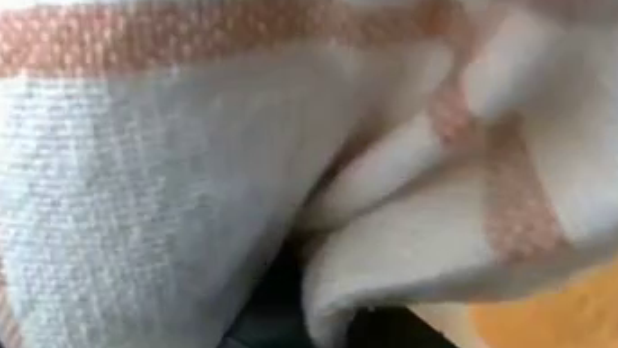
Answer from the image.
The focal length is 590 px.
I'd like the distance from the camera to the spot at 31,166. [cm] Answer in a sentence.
The estimated depth of the spot at 31,166 from the camera is 7.2 cm.

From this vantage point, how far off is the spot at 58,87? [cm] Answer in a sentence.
Relative to the camera, the spot at 58,87 sits at a depth of 6.9 cm.

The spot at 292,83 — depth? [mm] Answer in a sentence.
From where the picture was taken, the spot at 292,83 is about 79 mm away.

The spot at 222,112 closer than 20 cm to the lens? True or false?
True

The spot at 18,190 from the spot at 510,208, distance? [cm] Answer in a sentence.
Going straight from the spot at 18,190 to the spot at 510,208 covers 6.6 cm.

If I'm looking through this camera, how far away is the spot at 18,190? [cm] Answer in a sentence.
The spot at 18,190 lies at roughly 7.3 cm from the camera.

